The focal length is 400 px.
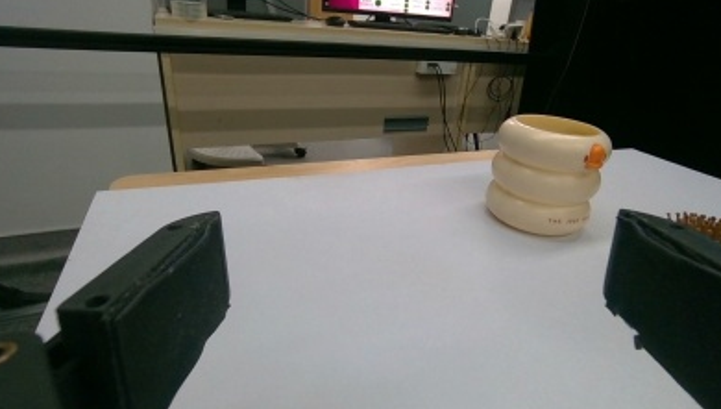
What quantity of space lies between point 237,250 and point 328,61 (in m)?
1.26

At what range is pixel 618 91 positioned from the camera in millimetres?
1473

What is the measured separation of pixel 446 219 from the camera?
0.41 m

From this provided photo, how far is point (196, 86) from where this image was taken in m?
1.35

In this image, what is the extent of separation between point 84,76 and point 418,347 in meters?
1.36

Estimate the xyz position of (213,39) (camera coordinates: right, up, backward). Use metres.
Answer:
(-0.373, 0.418, -1.024)

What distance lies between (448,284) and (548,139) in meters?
0.16

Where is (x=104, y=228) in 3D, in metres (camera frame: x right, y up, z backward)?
(-0.218, -0.021, -0.347)

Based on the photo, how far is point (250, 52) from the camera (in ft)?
3.49

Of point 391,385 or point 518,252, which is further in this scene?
point 518,252

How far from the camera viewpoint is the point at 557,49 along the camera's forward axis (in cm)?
141.4

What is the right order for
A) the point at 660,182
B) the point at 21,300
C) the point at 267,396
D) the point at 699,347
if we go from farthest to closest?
the point at 21,300
the point at 660,182
the point at 267,396
the point at 699,347

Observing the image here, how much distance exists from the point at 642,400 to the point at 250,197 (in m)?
0.36

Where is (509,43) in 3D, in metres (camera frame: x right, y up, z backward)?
(0.636, 0.686, -1.679)

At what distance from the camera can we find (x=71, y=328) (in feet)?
0.19

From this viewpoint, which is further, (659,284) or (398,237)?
(398,237)

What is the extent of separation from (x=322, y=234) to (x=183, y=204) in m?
0.14

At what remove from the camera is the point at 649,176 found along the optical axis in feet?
1.84

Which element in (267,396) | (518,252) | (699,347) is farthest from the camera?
(518,252)

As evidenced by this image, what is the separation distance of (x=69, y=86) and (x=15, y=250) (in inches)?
23.14

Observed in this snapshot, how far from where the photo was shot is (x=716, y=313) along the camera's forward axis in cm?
6.3

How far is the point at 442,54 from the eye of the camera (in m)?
1.27

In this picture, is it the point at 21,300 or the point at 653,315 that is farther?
the point at 21,300
